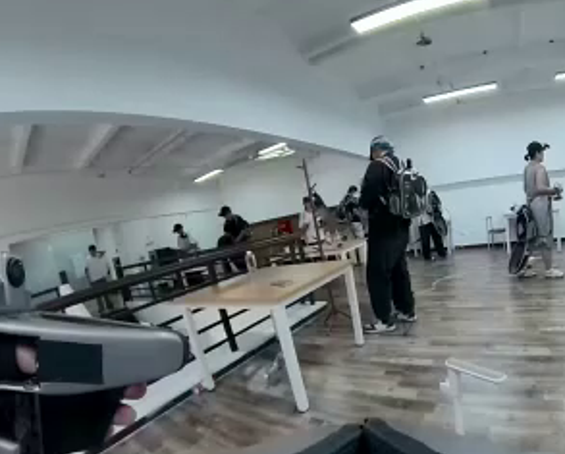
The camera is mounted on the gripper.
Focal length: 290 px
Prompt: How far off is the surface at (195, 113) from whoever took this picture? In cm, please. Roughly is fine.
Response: The depth is 277 cm.

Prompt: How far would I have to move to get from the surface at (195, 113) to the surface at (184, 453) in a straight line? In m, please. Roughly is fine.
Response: Somewhere around 2.68 m.

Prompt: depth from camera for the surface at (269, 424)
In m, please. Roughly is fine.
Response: 1.55 m from the camera.

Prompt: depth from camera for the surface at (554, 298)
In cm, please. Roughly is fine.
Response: Roughly 202 cm from the viewpoint.

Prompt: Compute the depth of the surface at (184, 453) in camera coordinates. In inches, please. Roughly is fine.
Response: 56 in, roughly.

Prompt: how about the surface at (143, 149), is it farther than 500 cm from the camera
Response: yes

